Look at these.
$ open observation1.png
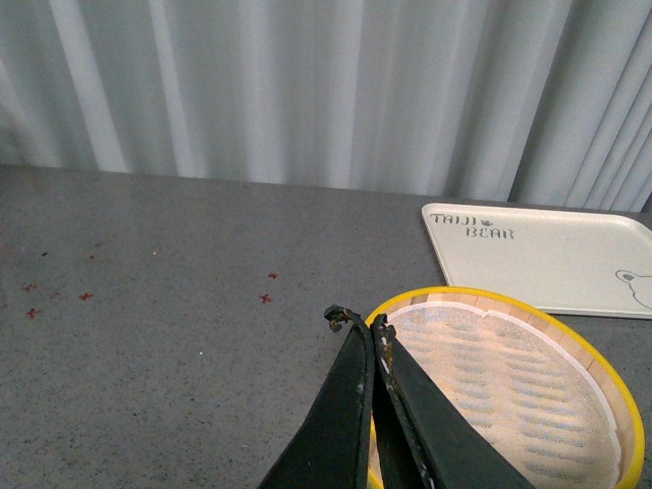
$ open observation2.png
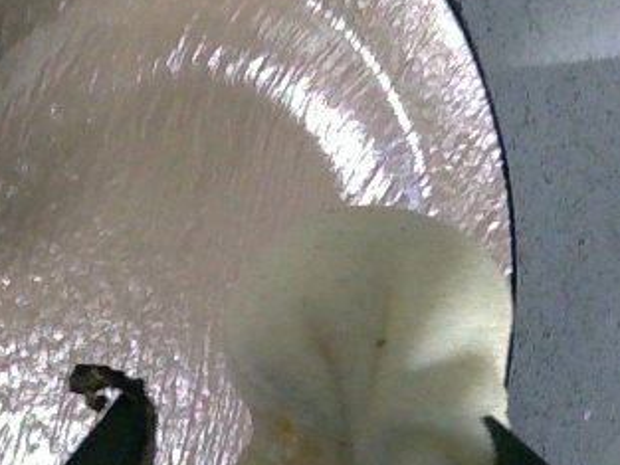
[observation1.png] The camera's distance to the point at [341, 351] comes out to 0.08 m.
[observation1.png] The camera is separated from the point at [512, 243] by 0.62 m.
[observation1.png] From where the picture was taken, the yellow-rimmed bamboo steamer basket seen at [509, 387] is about 0.35 m away.
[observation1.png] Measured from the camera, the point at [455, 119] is 0.69 m away.
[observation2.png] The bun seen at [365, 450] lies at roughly 0.09 m from the camera.
